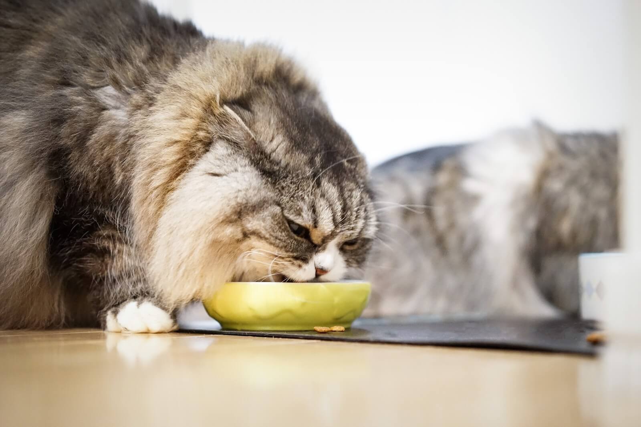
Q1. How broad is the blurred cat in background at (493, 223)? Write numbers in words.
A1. nineteen centimetres

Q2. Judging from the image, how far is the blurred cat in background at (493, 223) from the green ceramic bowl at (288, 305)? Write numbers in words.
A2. thirty-two centimetres

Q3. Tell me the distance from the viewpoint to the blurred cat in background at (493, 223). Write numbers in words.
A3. eighty-nine centimetres

